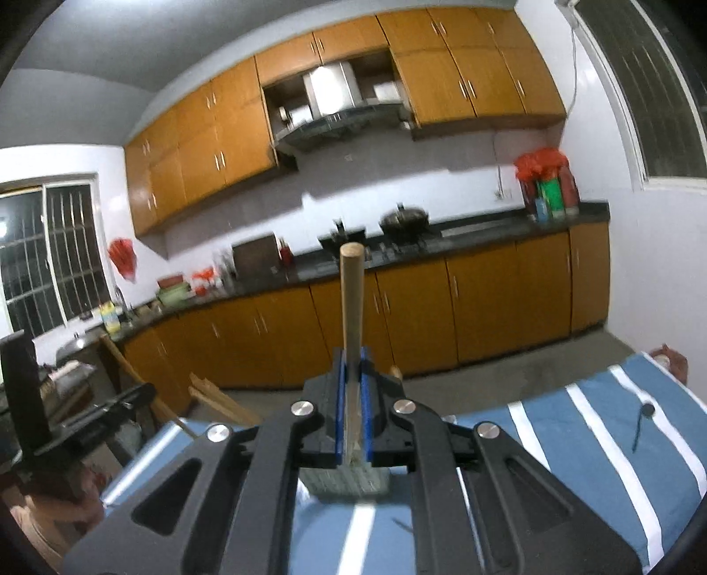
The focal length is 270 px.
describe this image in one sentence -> A wide-angle view of a kitchen with a black gripper holding an upright stick over a striped cloth, with a counter and cabinets behind.
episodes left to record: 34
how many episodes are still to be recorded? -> 34 episodes
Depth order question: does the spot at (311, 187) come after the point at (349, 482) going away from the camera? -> yes
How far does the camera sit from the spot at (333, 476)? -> 30 cm
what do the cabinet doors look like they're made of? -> They look like wood or a wood-look panel.
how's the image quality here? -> Slightly soft, with wide-angle distortion
